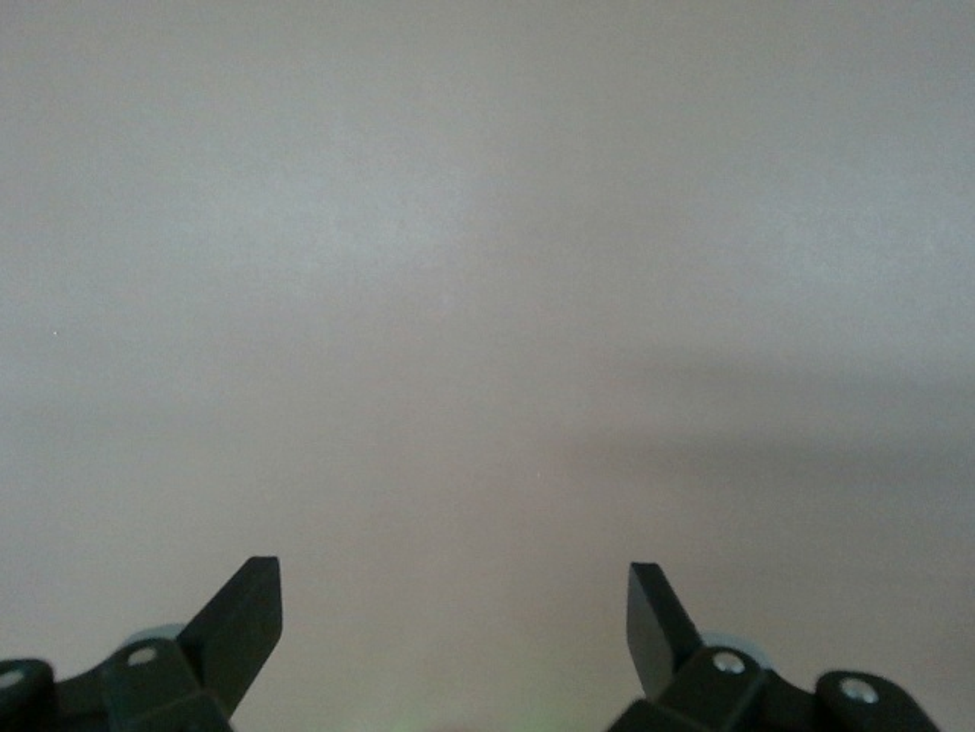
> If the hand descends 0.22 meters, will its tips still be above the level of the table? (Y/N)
Y.
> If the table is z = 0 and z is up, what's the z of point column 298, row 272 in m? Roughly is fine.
0.00
